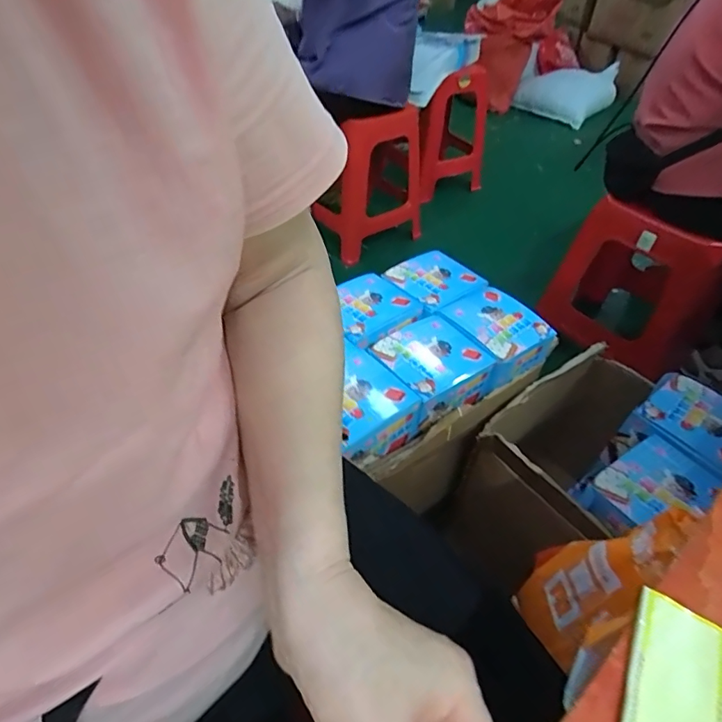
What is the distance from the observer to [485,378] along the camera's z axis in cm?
82.8

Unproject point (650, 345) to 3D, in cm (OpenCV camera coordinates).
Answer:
(87.3, -4.7, 146.6)

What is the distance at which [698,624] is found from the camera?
27.7 centimetres

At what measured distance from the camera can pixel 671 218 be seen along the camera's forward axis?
1035mm

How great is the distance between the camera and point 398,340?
33.53 inches

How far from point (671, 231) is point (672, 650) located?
3.259ft

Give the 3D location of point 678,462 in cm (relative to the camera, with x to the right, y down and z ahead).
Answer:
(46.8, 15.0, 71.7)

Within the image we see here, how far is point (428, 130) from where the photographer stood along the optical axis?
6.329 feet

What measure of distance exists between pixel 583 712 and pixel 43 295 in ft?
1.009

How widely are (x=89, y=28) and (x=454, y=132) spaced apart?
2.247 metres

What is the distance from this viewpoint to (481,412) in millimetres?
830

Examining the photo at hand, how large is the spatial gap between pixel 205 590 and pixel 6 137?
0.243 metres

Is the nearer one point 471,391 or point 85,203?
point 85,203

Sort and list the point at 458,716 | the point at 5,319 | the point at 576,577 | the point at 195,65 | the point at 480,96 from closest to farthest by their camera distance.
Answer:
the point at 5,319, the point at 195,65, the point at 458,716, the point at 576,577, the point at 480,96

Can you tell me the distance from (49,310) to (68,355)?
0.64 inches

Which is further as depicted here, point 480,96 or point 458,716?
point 480,96

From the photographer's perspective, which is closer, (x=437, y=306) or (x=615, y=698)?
(x=615, y=698)

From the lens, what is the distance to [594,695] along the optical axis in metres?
0.255

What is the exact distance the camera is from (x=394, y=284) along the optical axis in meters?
0.933

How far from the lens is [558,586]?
54.7 cm

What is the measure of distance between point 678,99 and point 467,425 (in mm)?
745

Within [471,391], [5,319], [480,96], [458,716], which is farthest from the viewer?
[480,96]

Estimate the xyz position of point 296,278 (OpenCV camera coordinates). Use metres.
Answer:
(-0.042, -0.054, 0.316)
